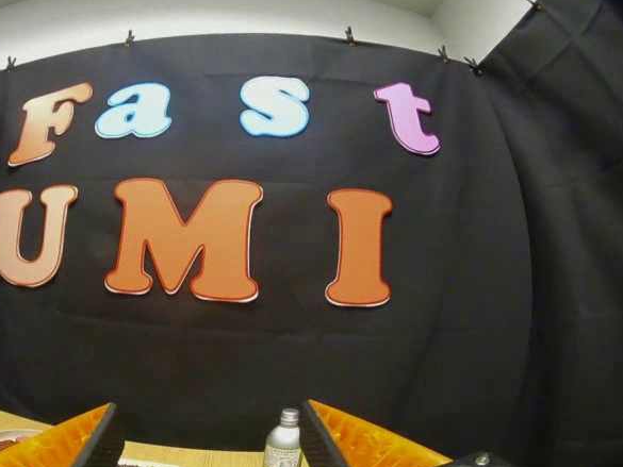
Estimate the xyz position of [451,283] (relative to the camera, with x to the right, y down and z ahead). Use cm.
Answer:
(37.2, 13.6, 85.9)

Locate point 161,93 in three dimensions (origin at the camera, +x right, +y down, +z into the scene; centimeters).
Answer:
(-42.4, -51.1, 92.5)

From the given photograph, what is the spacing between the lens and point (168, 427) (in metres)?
0.633

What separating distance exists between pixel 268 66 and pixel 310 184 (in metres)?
0.520

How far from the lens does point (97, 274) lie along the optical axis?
71.5 centimetres

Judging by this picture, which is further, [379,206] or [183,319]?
[379,206]

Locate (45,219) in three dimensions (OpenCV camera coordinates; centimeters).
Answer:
(-70.0, -6.1, 73.9)

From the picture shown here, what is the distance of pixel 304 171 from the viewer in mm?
881

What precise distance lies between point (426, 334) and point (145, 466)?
2.284 feet

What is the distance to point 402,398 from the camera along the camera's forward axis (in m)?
0.746

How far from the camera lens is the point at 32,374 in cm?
63.1

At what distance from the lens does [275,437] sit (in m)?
0.408

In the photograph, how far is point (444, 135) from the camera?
3.381ft

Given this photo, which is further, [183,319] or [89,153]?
[89,153]

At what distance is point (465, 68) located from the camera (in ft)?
3.969

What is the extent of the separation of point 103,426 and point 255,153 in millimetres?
852

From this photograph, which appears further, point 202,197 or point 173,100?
point 173,100

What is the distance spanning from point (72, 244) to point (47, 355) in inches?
13.91

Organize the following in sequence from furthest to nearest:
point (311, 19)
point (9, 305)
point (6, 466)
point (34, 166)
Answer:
1. point (311, 19)
2. point (34, 166)
3. point (9, 305)
4. point (6, 466)

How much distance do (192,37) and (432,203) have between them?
3.389 feet

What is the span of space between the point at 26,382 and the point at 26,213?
56.4 cm

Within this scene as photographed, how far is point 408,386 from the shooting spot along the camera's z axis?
75.8cm

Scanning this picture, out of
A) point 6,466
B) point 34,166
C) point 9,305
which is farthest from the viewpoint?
point 34,166
